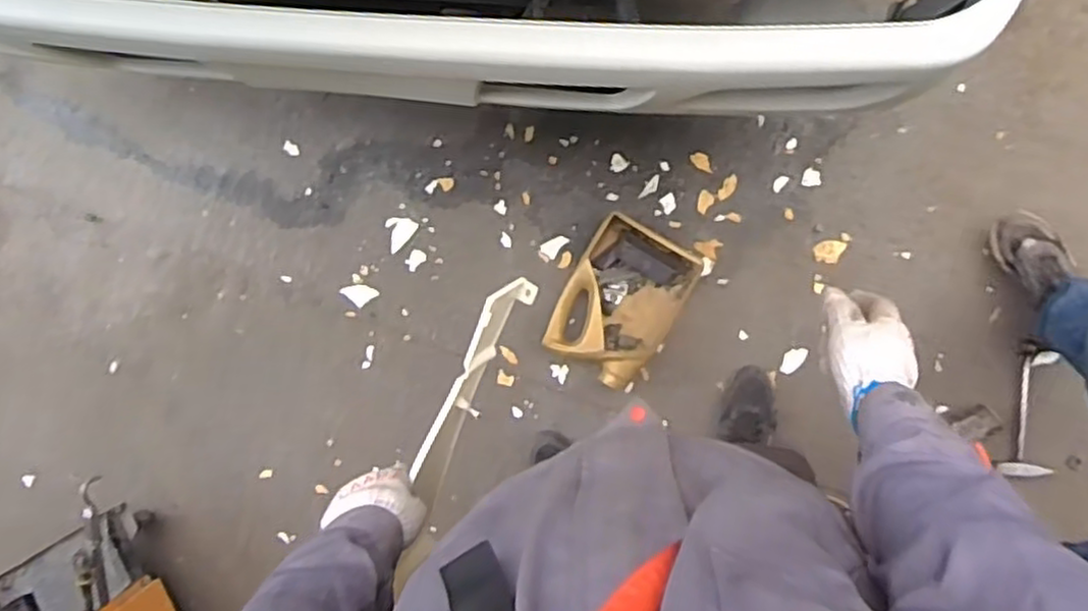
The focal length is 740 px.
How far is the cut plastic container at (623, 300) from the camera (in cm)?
140.8
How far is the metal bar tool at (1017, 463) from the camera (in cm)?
132.5
